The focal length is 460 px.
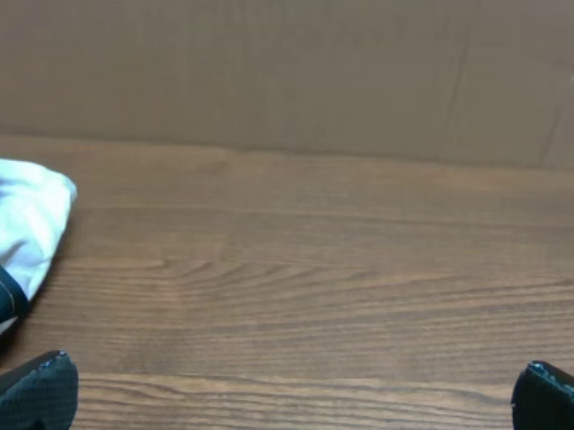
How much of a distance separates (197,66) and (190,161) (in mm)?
116

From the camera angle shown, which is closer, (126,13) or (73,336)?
(73,336)

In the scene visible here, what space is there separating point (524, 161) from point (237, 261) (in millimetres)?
448

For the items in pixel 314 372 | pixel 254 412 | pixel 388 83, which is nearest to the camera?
pixel 254 412

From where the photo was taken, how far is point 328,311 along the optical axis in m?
0.357

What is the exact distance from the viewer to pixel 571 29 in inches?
21.13

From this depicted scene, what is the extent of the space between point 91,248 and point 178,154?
214mm

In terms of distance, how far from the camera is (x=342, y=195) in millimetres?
523

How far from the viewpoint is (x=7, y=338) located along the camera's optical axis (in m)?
0.314

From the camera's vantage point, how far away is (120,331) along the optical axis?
32.7 cm

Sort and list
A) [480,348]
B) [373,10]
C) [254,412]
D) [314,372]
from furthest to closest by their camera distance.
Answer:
[373,10]
[480,348]
[314,372]
[254,412]

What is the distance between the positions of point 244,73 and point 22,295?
0.402 metres

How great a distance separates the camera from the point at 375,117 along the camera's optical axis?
23.52 inches

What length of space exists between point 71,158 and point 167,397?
38.1cm

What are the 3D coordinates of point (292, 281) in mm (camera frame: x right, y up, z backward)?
(5, -55, -385)

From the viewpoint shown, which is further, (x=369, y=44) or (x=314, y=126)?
(x=314, y=126)

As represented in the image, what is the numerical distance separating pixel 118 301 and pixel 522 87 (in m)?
0.529

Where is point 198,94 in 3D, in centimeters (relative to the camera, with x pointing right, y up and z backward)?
(-11.1, 15.1, -58.5)

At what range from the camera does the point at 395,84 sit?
22.62 inches

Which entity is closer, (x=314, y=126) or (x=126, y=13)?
(x=126, y=13)

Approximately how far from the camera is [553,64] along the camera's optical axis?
0.559 m

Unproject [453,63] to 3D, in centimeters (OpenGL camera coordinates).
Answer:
(20.4, 18.6, -55.9)

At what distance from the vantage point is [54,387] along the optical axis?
8.9 cm
